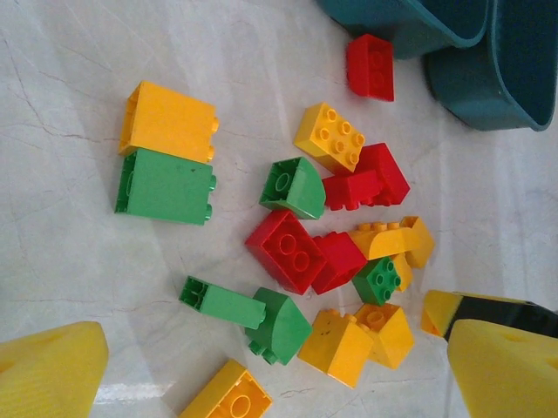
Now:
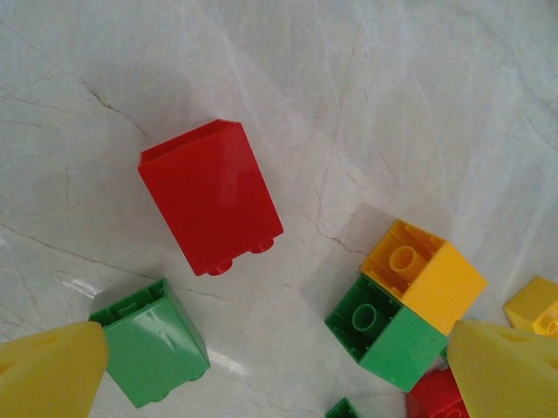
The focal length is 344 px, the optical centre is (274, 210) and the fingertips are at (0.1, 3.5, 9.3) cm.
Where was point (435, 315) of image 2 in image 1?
[180, 148]
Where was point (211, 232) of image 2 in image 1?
out of view
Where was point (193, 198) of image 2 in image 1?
out of view
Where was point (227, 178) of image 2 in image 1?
out of view
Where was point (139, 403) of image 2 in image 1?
out of view
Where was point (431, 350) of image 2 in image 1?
[199, 179]
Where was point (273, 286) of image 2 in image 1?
[32, 196]
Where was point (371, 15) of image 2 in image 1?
out of view
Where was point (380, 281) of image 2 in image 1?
[124, 147]
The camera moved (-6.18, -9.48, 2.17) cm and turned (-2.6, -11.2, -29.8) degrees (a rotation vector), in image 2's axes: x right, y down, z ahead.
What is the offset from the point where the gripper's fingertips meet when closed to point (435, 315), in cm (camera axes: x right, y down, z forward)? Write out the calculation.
Same point in image 1: (180, 148)
Lens distortion: small
Corrected for the turn = (180, 148) rotated by (2.6, 11.2, 29.8) degrees = (292, 113)
Parallax in y = 113 − 315 = -202 px
Pixels from centre = 113 − 210 = -97 px
Depth = (focal length × move down − pixels from centre × move ahead) / parallax = (344 × (-9.48) − (-97) × 2.17) / (-202) = (-3261.12 − (-210.49)) / (-202) = -3050.63 / (-202) = 15.1 cm
Right of the camera ≈ 7.2 cm
Down from the camera ≈ 4.7 cm
Offset = (right, down, depth) − fingertips = (7.2, 4.7, 15.1) − (0.1, 3.5, 9.3) = (7.1, 1.2, 5.8) cm
Would the fingertips close on that exact spot? no
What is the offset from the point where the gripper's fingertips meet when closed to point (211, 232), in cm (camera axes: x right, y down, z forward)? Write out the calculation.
Same point in image 1: out of view, so can't triangulate
Depth by eye ≈ 10.8 cm
Right of the camera = (x − centre x) × depth / focal length = (211 − 274) × 10.8 / 344 = -2.0 cm
Down from the camera = (y − centre y) × depth / focal length = (232 − 210) × 10.8 / 344 = 0.7 cm
Offset = (right, down, depth) − fingertips = (-2.0, 0.7, 10.8) − (0.1, 3.5, 9.3) = (-2.1, -2.8, 1.5) cm
Would the fingertips close on that exact spot? no
